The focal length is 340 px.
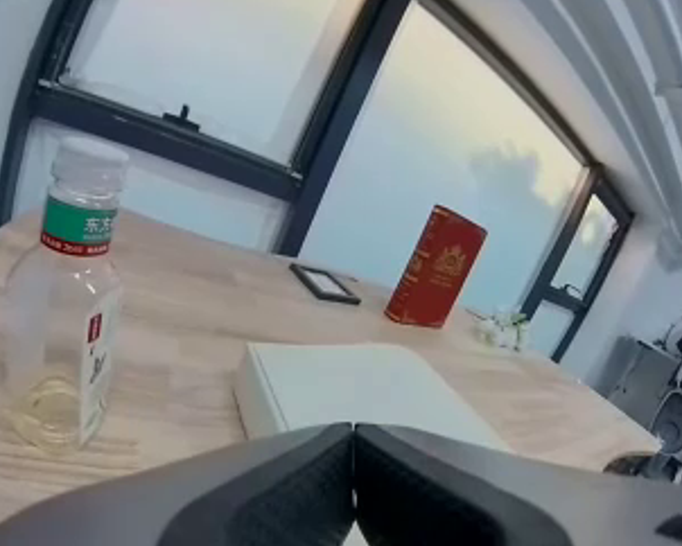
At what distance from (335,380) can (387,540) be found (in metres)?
0.232

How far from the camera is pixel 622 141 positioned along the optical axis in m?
1.325

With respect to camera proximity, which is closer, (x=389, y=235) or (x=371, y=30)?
(x=371, y=30)

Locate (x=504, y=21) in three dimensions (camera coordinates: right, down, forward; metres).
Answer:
(0.587, -0.909, 0.977)

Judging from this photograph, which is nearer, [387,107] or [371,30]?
[371,30]

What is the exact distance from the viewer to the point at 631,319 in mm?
2289

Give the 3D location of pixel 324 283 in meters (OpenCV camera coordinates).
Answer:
(-0.038, 0.023, 0.756)

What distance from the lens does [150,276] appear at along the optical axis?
0.465 metres

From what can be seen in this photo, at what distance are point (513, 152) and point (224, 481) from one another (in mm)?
1776

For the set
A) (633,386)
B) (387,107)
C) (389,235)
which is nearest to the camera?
(387,107)

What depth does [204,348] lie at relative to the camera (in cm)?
37.3

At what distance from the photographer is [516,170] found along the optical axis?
1.537m

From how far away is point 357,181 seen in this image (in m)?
1.216

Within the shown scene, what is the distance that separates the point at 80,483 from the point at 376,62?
47.14 inches

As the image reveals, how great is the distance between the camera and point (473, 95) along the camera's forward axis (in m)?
1.278

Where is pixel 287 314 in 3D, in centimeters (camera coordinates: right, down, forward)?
(-8.6, 6.8, 54.9)

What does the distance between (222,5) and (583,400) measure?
4.859ft

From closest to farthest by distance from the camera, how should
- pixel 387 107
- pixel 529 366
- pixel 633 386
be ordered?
pixel 529 366, pixel 387 107, pixel 633 386

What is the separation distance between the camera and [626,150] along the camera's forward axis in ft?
4.490

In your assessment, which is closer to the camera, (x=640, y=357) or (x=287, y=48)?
(x=287, y=48)

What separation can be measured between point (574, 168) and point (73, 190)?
7.449ft

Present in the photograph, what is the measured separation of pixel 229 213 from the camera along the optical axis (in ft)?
3.564

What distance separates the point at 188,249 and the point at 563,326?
2.656m
